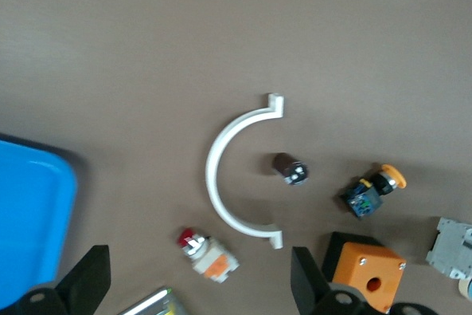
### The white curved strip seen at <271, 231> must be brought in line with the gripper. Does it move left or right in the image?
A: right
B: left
B: left

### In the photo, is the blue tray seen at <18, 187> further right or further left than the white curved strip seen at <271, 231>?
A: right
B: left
B: left

